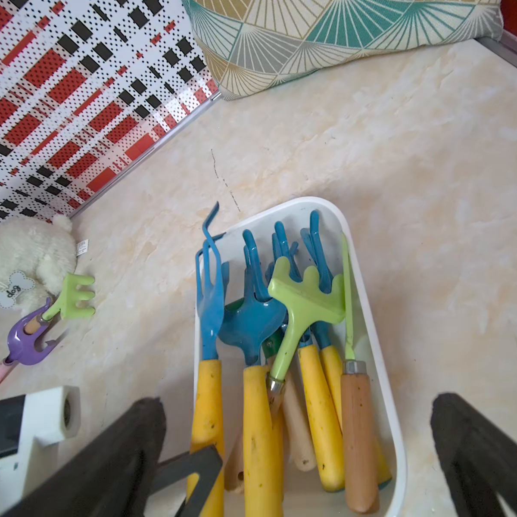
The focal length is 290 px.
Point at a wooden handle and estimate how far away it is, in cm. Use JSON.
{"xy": [359, 428], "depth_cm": 20.6}
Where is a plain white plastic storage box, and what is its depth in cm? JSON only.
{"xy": [305, 499], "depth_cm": 23.0}
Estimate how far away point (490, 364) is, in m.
0.227
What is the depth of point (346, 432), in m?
0.211
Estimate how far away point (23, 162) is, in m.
0.551
